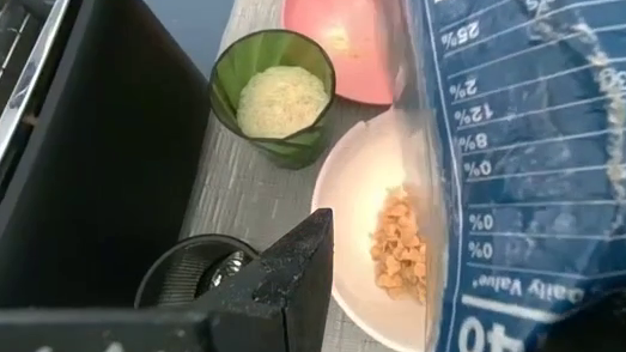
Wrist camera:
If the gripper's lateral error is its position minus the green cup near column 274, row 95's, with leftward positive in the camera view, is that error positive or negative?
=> negative
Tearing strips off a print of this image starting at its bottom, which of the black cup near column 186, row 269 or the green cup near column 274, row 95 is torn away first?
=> the black cup
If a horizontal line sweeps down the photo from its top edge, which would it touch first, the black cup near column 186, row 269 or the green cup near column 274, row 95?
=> the green cup
